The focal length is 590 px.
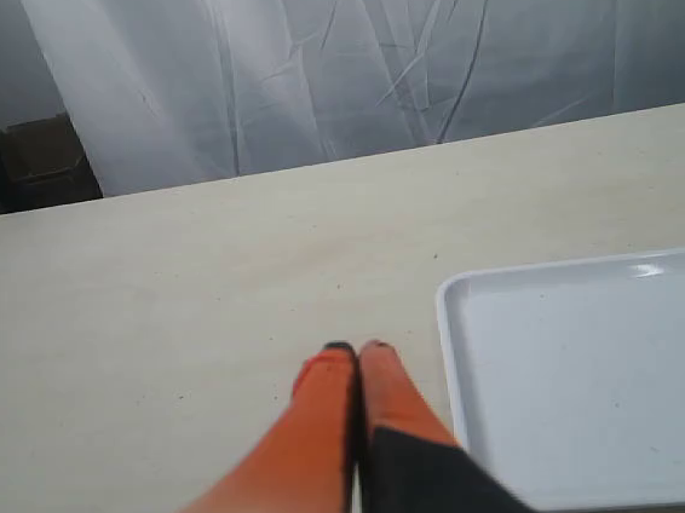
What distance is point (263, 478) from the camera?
0.072 m

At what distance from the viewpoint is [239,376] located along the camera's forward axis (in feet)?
1.346

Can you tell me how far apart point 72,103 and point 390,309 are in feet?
1.854

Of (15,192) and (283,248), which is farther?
(15,192)

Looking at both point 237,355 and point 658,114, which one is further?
point 658,114

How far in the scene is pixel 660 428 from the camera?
31.8cm

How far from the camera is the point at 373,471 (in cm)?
8.2

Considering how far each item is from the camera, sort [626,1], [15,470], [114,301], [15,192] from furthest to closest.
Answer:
1. [15,192]
2. [626,1]
3. [114,301]
4. [15,470]

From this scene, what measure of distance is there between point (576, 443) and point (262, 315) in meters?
0.241

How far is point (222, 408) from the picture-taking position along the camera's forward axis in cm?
38.8

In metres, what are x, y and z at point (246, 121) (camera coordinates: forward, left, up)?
(0.805, 0.131, 0.184)

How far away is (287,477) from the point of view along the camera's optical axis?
73 millimetres

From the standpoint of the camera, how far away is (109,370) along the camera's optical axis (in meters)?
0.442

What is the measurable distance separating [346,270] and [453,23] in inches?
16.46

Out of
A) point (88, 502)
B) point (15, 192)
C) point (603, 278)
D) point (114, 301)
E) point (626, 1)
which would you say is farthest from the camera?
point (15, 192)

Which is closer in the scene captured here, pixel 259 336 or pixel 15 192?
pixel 259 336

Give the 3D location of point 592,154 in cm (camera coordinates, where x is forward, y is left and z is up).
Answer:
(59.4, -25.2, 10.3)

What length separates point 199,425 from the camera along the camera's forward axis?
1.246ft

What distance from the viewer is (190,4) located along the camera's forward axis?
0.726 metres

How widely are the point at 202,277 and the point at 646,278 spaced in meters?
0.352

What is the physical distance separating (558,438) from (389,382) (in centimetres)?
26.2

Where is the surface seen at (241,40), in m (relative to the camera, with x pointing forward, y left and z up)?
(0.752, 0.129, 0.276)

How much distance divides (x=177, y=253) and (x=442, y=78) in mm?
426
